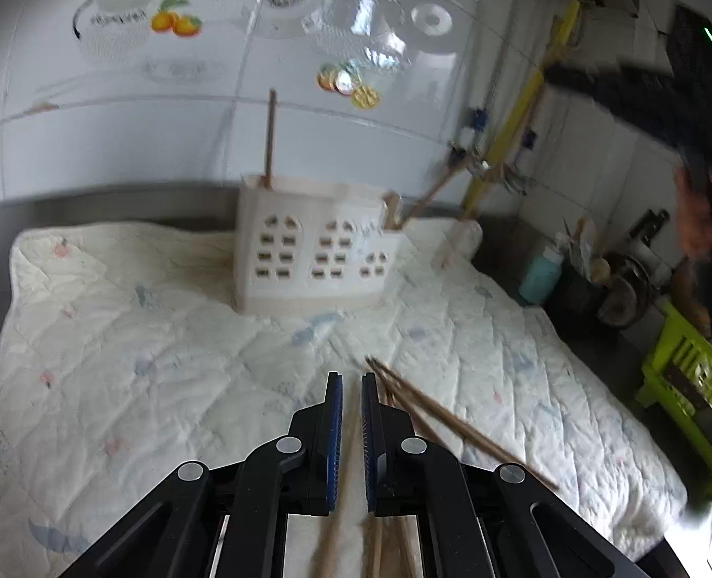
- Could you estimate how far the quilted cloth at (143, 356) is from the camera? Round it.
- 0.25 meters
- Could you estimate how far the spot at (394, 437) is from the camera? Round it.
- 0.08 meters
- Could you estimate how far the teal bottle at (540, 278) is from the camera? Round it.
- 0.57 meters
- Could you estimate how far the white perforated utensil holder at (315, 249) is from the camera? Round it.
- 0.33 meters
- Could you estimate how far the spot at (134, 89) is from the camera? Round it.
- 0.25 meters
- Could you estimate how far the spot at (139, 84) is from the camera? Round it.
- 0.24 meters
